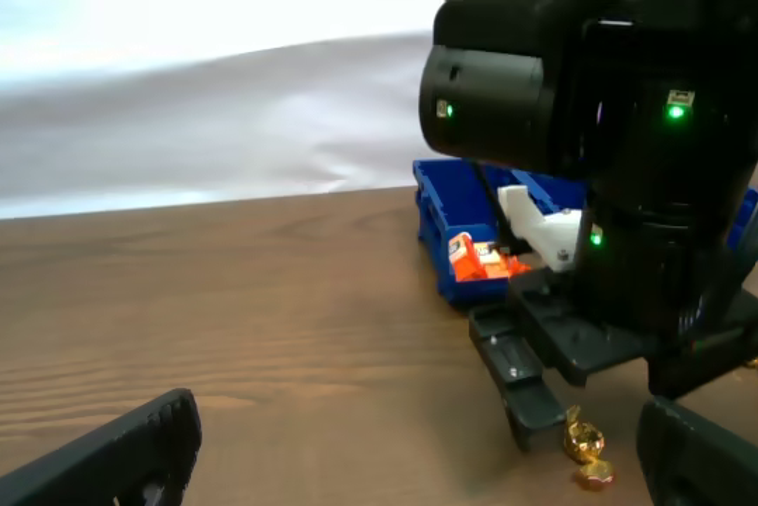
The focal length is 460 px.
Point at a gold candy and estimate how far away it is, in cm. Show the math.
Pixel: (584, 440)
Opposite edges: (568, 454), (604, 441)
Size in the image = √((604 − 568)² + (454 − 441)²) = 38 px
Physical size ≈ 2.2 cm
Depth = focal length × physical size ÷ size in the image = 460 × 2.2 ÷ 38 = 26.6 cm
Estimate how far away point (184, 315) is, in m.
0.40
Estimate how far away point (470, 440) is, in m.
0.28
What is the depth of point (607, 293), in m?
0.19
